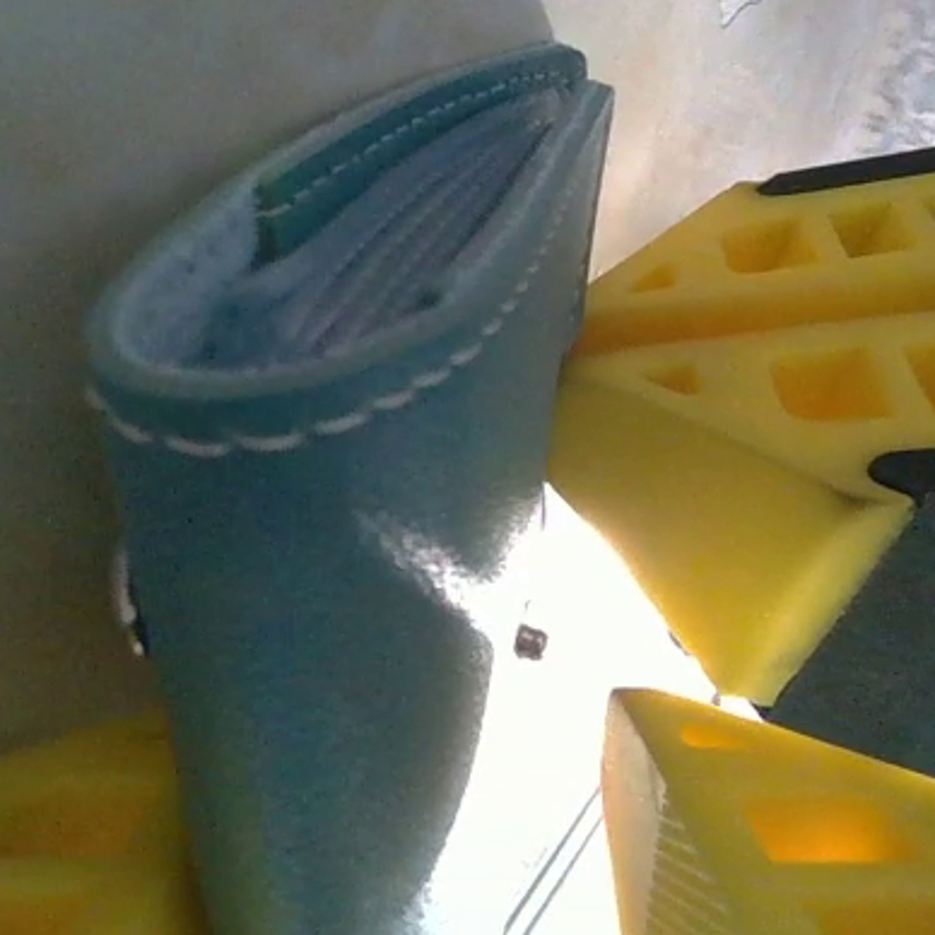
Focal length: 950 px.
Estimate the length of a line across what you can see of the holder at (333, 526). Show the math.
Real size ≈ 6.2 cm
Edge pixels: (205, 894), (384, 97)
Size in pixels = sqrt((384 - 205)^2 + (894 - 97)^2) = 817 px
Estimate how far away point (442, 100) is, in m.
0.084
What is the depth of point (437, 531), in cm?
5.6
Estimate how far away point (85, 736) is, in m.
0.078
